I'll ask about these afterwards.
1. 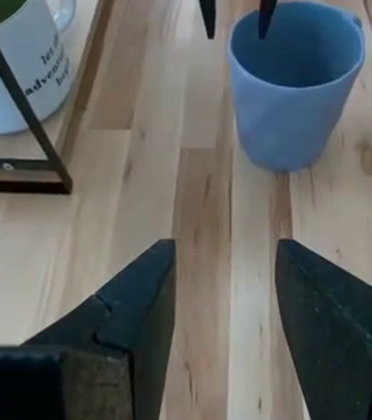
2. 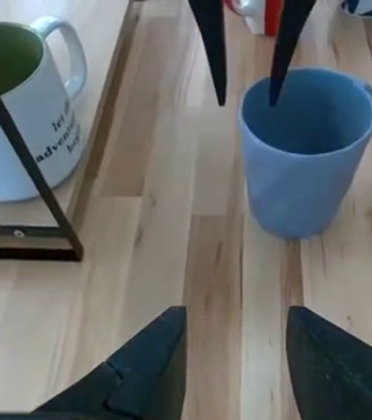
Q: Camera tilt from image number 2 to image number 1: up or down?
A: Down
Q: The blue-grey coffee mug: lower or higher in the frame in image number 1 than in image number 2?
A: Higher
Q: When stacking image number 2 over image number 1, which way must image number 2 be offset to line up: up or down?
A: Up
